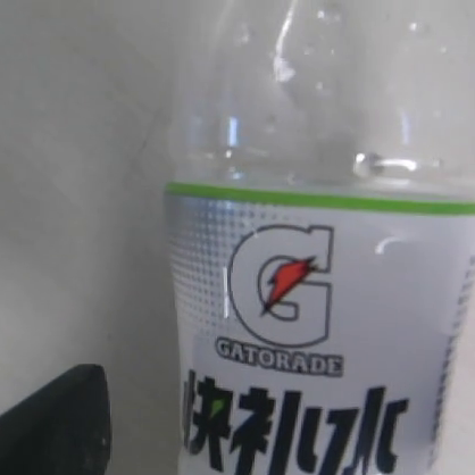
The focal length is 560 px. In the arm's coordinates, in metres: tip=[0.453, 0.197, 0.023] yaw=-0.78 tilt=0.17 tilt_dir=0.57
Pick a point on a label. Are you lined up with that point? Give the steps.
Label: at (321, 306)
Going straight down, the gripper lands at: (300, 399)
Error right in the picture ≈ 0.002 m
Error up in the picture ≈ 0.026 m
Picture right, in the arm's axes = (cos(yaw), sin(yaw)) = (cos(-0.78), sin(-0.78)) = (0.711, -0.703)
Picture up, in the arm's axes = (-sin(yaw), cos(yaw)) = (0.703, 0.711)
Move = error right × picture right + error up × picture up = 0.002 × (0.711, -0.703) + 0.026 × (0.703, 0.711) = (0.020, 0.017) m
Target = tip + move = (0.453, 0.197) + (0.020, 0.017) = (0.473, 0.214) m
Distance to move = √(0.020² + 0.017²) = 0.026 m
Lined up (within 0.02 m)? 0.026 ≥ 0.02, so no
